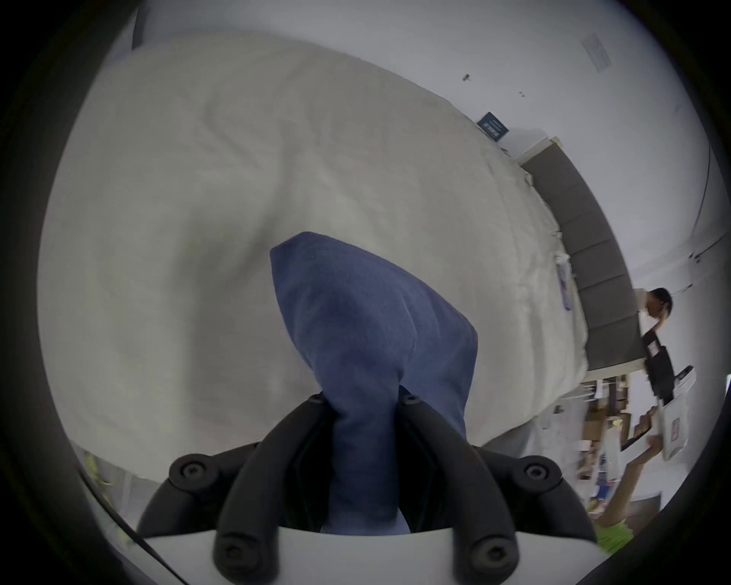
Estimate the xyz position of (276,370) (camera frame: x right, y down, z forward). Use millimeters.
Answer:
(-70, 61, 153)

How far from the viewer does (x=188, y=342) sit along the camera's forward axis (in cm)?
12.5

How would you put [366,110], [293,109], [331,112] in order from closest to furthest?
[293,109]
[331,112]
[366,110]

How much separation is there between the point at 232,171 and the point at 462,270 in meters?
0.318

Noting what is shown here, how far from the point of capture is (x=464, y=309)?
0.904 feet

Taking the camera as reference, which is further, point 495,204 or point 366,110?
point 495,204

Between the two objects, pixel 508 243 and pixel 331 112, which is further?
pixel 508 243

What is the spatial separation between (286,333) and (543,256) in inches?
28.99

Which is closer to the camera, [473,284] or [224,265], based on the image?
[224,265]

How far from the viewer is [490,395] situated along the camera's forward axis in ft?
0.865

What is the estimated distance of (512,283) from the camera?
37.2cm

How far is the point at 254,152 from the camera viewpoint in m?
0.189

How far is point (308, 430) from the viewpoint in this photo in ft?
0.229

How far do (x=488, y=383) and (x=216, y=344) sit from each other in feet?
1.099

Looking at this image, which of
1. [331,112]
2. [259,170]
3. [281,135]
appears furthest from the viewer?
[331,112]

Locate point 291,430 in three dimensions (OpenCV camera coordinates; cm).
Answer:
(-2.8, 5.2, 6.8)

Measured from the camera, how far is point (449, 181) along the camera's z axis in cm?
36.0

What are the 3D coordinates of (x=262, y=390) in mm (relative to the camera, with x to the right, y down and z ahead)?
(-80, 75, 143)

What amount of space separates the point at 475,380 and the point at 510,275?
0.242m

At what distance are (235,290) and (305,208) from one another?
0.348ft

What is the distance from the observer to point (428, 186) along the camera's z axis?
1.040 feet

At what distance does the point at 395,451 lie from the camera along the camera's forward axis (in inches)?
3.13

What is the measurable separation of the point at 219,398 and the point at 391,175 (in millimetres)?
327
